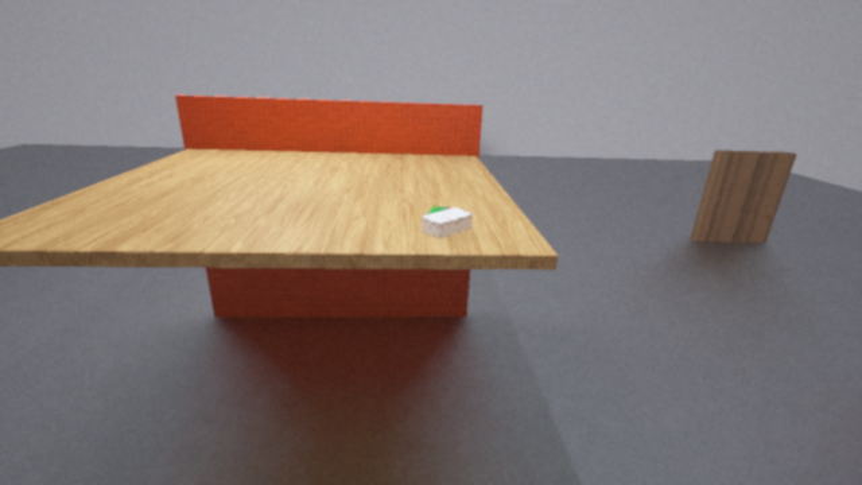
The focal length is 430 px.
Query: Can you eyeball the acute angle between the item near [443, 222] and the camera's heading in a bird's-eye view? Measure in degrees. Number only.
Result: 46
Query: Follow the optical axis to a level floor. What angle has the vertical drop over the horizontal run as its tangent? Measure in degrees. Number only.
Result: 22
